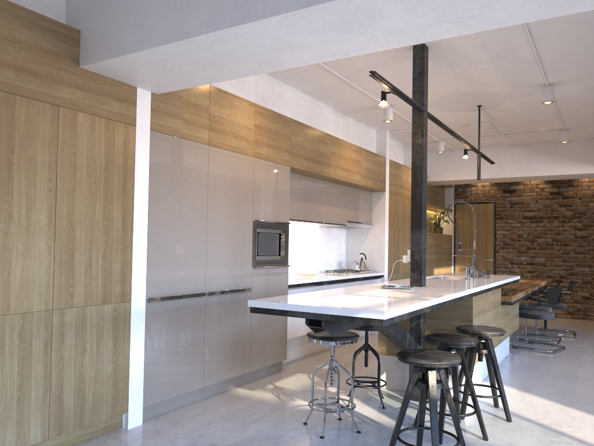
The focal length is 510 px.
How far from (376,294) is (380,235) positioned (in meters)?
3.91

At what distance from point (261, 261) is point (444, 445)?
2.18 meters

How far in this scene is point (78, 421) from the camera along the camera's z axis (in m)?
3.05

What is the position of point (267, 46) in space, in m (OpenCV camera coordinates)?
(-0.15, -0.96, 2.67)

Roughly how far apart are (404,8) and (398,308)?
1.42 metres

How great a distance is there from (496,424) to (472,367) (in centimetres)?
41

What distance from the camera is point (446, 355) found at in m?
2.83

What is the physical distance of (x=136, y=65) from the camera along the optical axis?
3.01 metres

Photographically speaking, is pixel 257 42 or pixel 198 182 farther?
pixel 198 182

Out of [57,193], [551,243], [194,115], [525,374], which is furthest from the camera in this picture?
[551,243]

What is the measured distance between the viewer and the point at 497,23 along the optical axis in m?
2.36

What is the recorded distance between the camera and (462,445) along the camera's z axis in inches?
111

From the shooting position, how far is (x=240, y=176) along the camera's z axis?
4375 millimetres

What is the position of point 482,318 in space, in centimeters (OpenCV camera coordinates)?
(159, 75, 439)

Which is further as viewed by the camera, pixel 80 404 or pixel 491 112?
pixel 491 112

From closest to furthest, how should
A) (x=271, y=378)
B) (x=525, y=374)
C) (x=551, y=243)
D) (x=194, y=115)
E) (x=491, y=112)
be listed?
(x=194, y=115)
(x=271, y=378)
(x=525, y=374)
(x=491, y=112)
(x=551, y=243)

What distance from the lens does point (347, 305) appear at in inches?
108

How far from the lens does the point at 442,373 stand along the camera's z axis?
112 inches

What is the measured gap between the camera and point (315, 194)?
232 inches

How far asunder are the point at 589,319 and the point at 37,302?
29.9 ft

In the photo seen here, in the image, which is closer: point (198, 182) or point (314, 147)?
point (198, 182)

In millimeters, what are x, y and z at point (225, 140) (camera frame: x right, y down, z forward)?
(-585, -735, 4201)

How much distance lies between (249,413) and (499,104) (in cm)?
440
